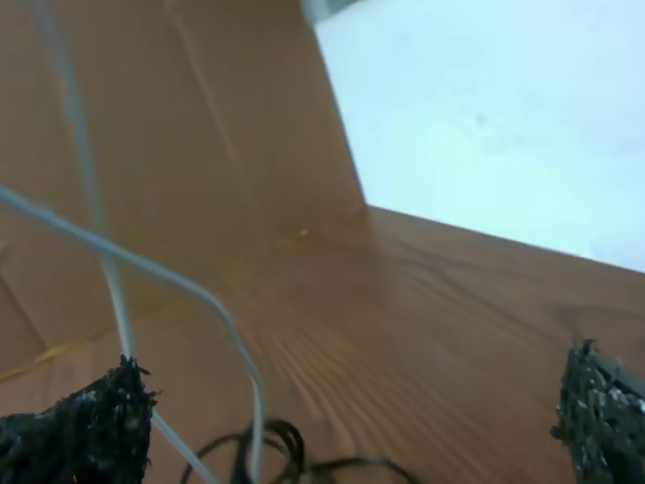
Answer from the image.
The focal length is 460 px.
depth of the cardboard wall at (x=106, y=153): 69.4 cm
point (x=353, y=65) depth: 74.1 cm
point (x=559, y=162) depth value: 48.9 cm
point (x=40, y=138) depth (from camera): 65.3 cm
farther of point (x=400, y=263) and point (x=610, y=426): Point (x=400, y=263)
point (x=146, y=449) distance from viewpoint: 9.8 cm
